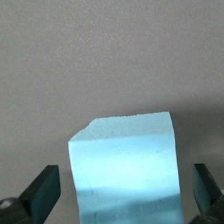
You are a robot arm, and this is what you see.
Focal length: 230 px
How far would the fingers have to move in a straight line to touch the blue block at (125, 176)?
Estimated at 4.8 cm.
